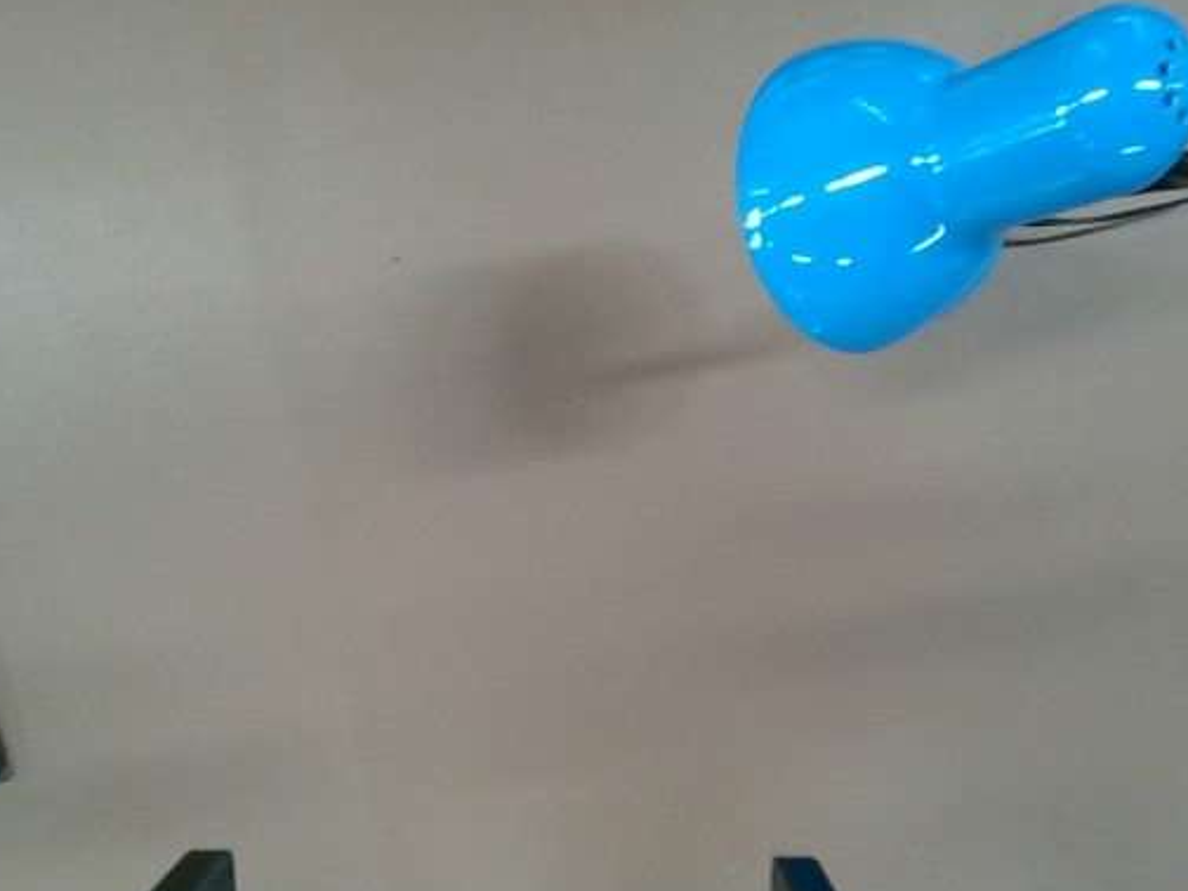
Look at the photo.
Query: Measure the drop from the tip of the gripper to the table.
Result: about 44.2 cm
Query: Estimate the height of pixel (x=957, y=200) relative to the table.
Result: about 27.9 cm
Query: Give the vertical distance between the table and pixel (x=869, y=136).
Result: about 26.7 cm
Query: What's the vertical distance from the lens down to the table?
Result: about 58.9 cm
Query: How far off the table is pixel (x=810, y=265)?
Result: about 24.6 cm
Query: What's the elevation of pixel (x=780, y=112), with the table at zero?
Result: about 24.6 cm
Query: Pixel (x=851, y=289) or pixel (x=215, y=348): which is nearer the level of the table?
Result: pixel (x=215, y=348)
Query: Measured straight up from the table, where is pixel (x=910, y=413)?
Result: about 0.0 cm
